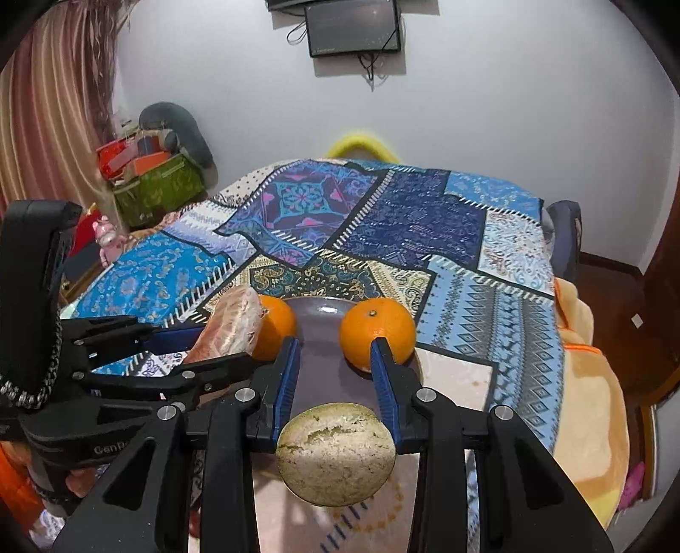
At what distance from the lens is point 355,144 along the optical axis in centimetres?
111.6

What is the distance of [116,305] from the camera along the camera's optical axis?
11.13 inches

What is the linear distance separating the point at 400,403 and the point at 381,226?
356 mm

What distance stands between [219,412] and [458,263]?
0.330 meters

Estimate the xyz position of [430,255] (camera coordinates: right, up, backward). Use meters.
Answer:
(0.131, 0.035, -0.330)

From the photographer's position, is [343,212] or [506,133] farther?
[506,133]

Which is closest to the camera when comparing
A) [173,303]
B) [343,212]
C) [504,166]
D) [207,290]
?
[173,303]

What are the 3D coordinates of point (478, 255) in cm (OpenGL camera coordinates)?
(20.7, 3.8, -32.8)

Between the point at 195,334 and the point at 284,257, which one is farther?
the point at 284,257

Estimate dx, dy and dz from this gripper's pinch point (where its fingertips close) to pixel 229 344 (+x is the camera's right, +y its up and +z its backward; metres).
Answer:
(-0.063, -0.001, -0.019)

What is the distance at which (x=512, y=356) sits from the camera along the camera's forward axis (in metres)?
0.210

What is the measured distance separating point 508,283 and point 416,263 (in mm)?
132

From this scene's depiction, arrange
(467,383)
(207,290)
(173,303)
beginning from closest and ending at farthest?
(467,383), (173,303), (207,290)

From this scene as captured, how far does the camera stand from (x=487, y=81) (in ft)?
2.389

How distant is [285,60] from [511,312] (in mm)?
1344

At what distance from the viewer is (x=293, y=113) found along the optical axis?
1.101 m

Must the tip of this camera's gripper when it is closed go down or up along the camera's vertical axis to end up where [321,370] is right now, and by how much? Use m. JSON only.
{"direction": "down", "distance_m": 0.045}

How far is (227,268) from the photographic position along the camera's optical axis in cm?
33.9

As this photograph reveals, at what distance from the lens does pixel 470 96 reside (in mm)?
809

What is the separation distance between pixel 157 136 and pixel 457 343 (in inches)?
66.71

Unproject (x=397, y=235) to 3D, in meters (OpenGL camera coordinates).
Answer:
(0.095, 0.067, -0.368)

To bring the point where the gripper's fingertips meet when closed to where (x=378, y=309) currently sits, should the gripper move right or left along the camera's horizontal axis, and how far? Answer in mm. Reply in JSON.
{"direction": "right", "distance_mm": 37}

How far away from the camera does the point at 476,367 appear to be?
213mm

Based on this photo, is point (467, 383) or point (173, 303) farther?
point (173, 303)

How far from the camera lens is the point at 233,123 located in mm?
1195

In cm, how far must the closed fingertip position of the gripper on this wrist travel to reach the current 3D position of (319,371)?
11.3

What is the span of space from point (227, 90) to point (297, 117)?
45.5 cm
